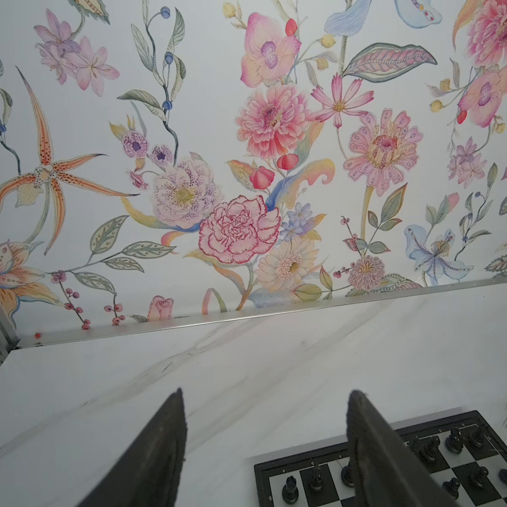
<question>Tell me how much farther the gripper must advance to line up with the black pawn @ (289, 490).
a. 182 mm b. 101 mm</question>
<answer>b</answer>
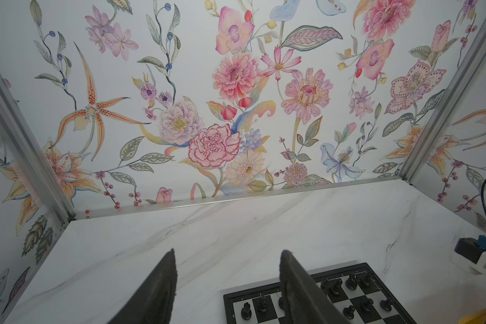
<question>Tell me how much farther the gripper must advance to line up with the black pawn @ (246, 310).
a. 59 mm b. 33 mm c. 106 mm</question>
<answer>c</answer>
